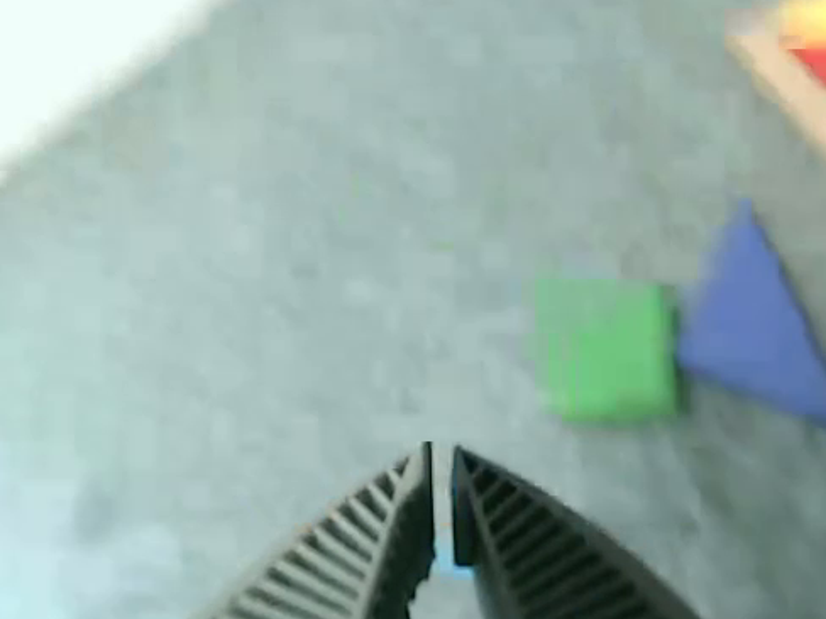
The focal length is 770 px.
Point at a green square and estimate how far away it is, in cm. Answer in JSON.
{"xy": [605, 350], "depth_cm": 21.0}
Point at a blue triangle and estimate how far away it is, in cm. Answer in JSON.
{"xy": [755, 334], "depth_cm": 19.5}
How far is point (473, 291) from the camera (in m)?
0.244
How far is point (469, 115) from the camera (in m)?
0.277
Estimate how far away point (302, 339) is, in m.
0.264
